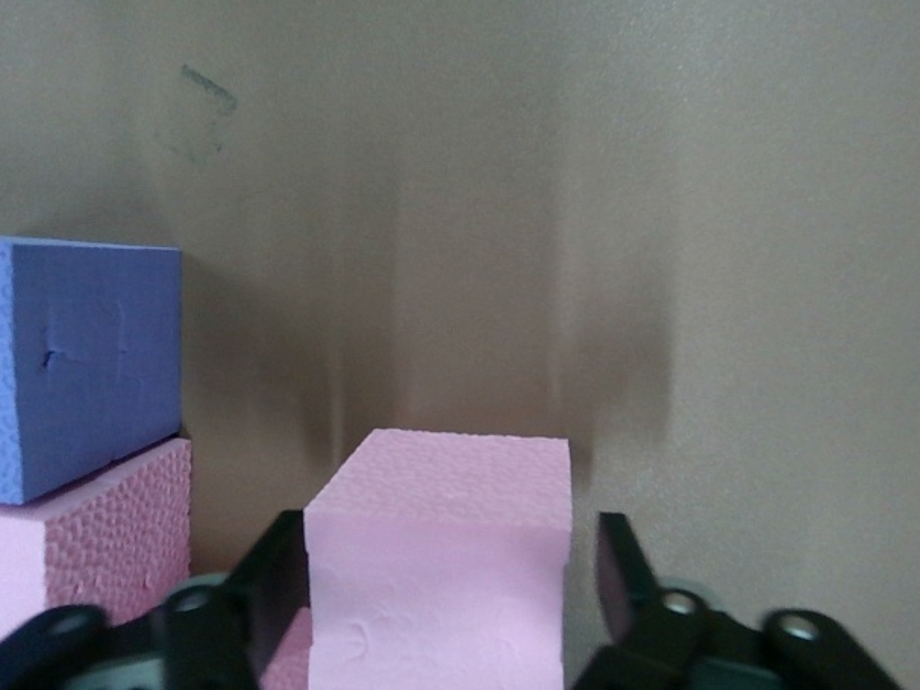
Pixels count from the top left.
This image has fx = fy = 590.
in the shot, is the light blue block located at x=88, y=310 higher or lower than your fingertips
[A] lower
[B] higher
B

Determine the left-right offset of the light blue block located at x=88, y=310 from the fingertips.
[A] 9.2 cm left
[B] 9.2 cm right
A

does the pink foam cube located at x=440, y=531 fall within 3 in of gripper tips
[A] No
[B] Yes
B

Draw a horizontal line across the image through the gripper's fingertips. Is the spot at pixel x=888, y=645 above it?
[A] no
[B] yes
A

